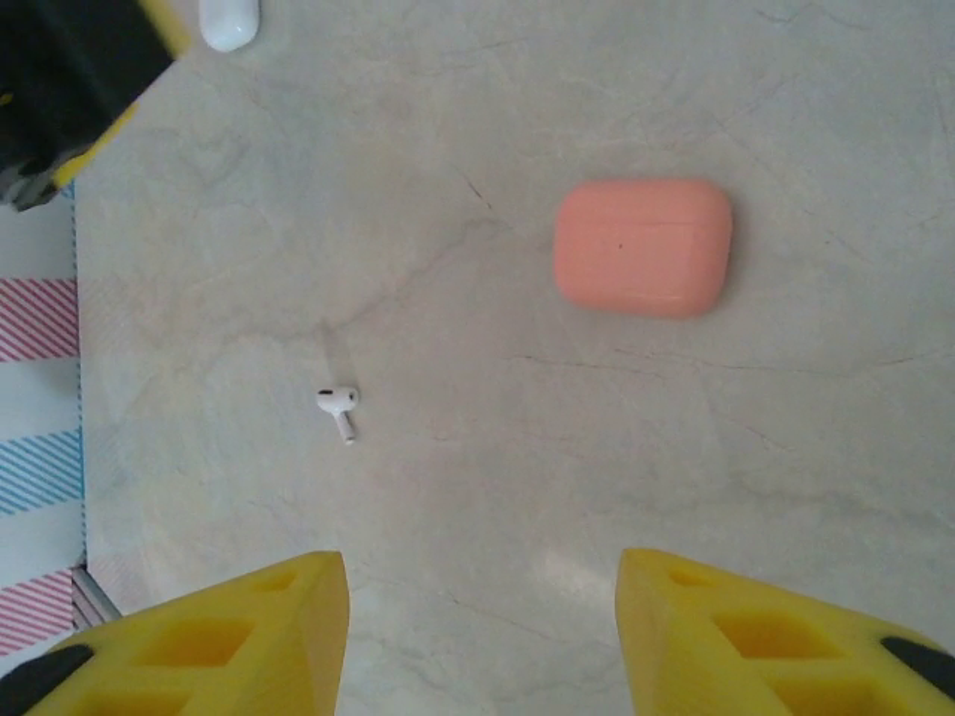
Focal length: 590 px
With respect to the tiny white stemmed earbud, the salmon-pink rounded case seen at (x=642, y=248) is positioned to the right in the frame.
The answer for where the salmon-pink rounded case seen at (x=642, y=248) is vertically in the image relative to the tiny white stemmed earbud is up.
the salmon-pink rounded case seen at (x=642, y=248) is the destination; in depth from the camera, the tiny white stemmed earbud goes closer
